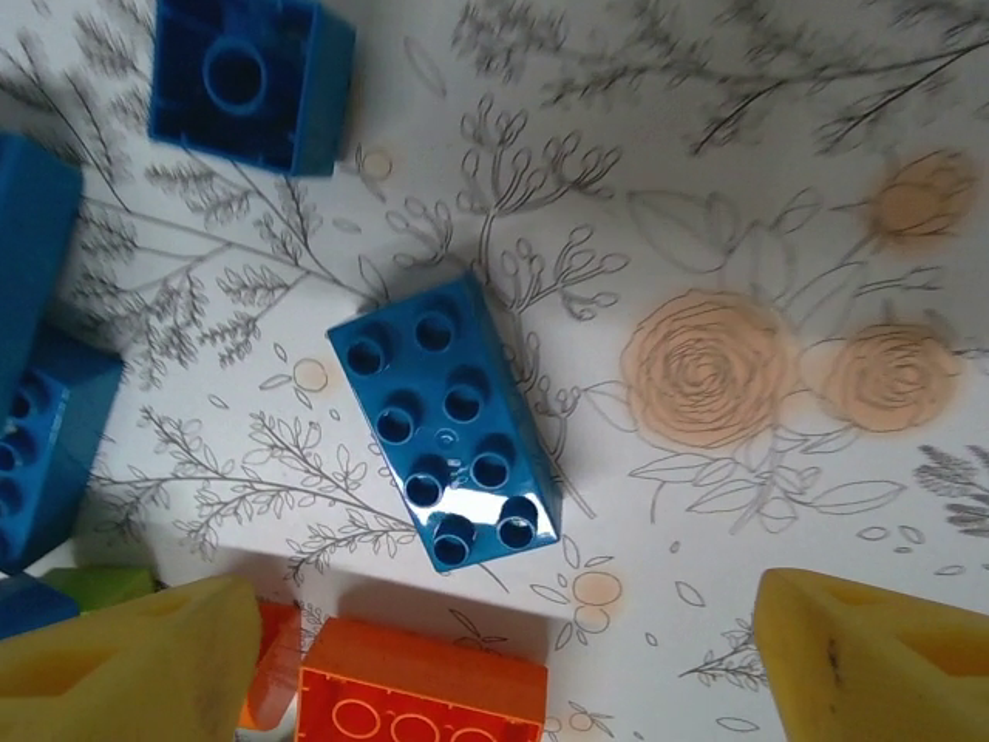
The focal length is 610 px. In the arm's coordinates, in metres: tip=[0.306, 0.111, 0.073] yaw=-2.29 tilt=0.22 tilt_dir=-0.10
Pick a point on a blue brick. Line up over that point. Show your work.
Blue brick: at (448, 416)
Going straight down, the gripper lands at: (528, 482)
Error right in the image: about -0.016 m
Error up in the image: about 0.017 m
Image right, in the arm's axes = (cos(yaw), sin(yaw)) = (cos(-2.29), sin(-2.29)) = (-0.659, -0.752)
Image up, in the arm's axes = (-sin(yaw), cos(yaw)) = (0.752, -0.659)
Move = error right * image right + error up * image up = -0.016 * (-0.659, -0.752) + 0.017 * (0.752, -0.659) = (0.023, 0.001) m
Goal = tip + move = (0.306, 0.111) + (0.023, 0.001) = (0.329, 0.112) m
Distance to move = sqrt(0.023^2 + 0.001^2) = 0.023 m
Lined up before the move (within 0.02 m)? 0.023 >= 0.02, so no
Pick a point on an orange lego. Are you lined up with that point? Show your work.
Orange lego: at (376, 684)
Going straight down, the gripper lands at: (528, 482)
Error right in the image: about -0.038 m
Error up in the image: about -0.055 m
Image right, in the arm's axes = (cos(yaw), sin(yaw)) = (cos(-2.29), sin(-2.29)) = (-0.659, -0.752)
Image up, in the arm's axes = (-sin(yaw), cos(yaw)) = (0.752, -0.659)
Move = error right * image right + error up * image up = -0.038 * (-0.659, -0.752) + (-0.055) * (0.752, -0.659) = (-0.016, 0.065) m
Goal = tip + move = (0.306, 0.111) + (-0.016, 0.065) = (0.290, 0.176) m
Distance to move = sqrt((-0.016)^2 + 0.065^2) = 0.067 m
Lined up (within 0.02 m)? 0.067 >= 0.02, so no
